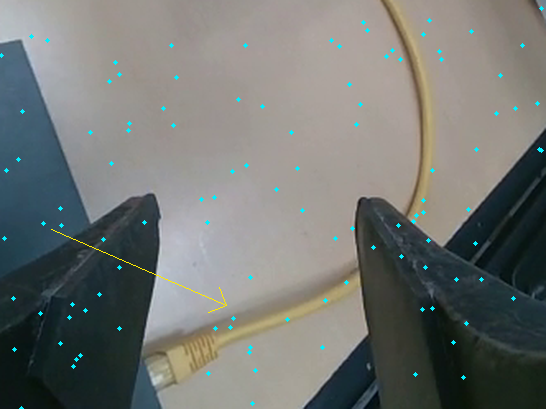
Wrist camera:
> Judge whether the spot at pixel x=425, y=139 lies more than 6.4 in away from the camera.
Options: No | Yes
Yes
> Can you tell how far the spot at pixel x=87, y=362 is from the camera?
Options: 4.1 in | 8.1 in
4.1 in
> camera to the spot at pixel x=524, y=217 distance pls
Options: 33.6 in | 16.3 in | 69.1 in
16.3 in
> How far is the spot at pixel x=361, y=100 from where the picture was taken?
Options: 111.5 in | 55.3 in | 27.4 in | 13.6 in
13.6 in
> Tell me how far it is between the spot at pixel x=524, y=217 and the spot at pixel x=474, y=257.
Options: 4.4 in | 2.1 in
2.1 in
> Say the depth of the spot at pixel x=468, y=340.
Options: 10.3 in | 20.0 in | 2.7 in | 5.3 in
2.7 in
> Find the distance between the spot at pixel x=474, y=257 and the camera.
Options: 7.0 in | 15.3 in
15.3 in
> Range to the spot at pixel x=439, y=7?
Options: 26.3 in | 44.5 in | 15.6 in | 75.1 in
15.6 in
